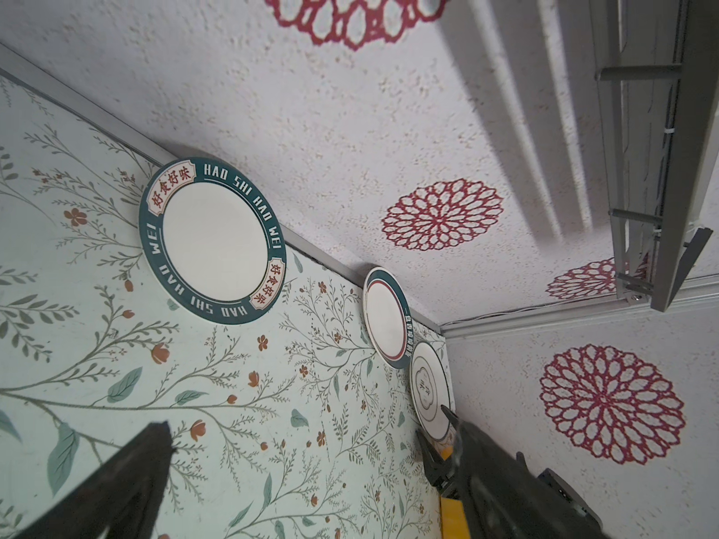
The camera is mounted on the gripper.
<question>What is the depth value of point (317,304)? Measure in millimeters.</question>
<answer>442 millimeters</answer>
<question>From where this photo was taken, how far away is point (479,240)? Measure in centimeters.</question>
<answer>54.6 centimeters</answer>
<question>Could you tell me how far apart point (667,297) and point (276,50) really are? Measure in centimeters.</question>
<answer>47.5 centimeters</answer>
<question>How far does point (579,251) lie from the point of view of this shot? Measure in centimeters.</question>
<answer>58.5 centimeters</answer>
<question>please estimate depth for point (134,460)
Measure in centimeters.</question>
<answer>6.8 centimeters</answer>
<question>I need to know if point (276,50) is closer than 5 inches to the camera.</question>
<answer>no</answer>
